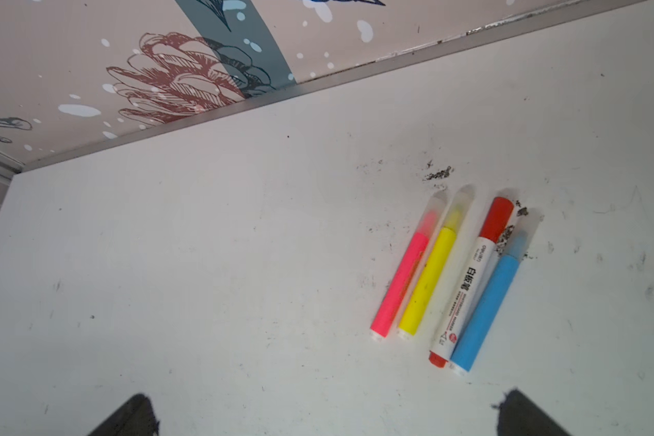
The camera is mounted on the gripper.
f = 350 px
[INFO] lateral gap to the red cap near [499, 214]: right 14.8 centimetres
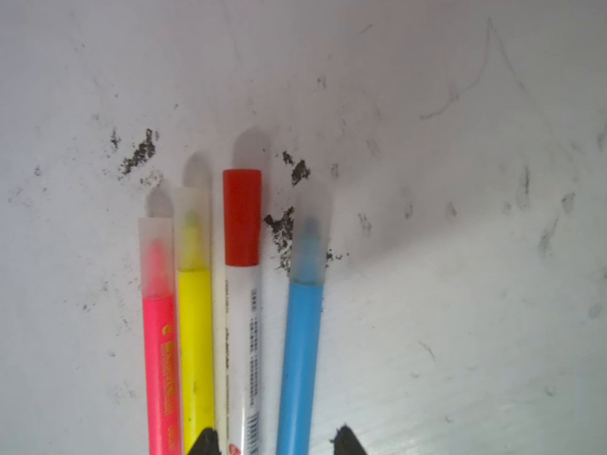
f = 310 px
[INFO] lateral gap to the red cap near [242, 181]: left 1.5 centimetres
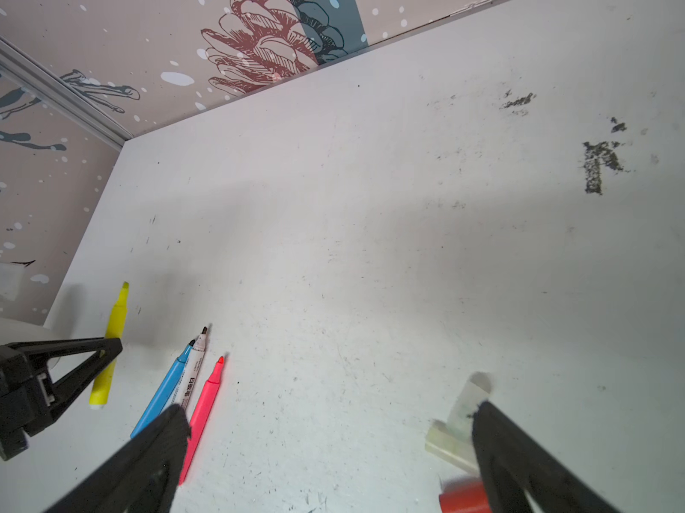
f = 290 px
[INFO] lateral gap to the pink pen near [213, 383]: left 12.7 centimetres
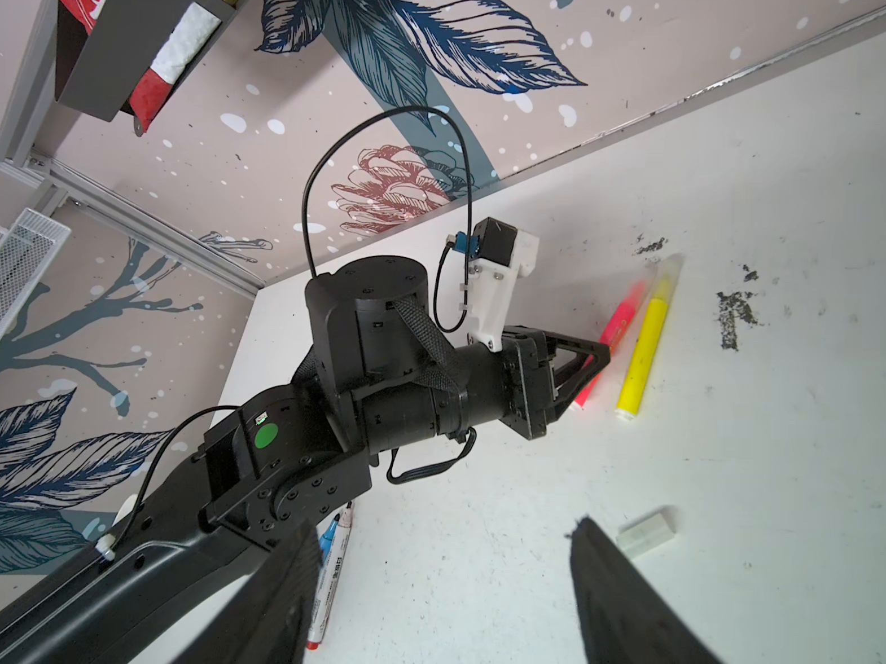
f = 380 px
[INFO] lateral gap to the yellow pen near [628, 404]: right 14.5 centimetres
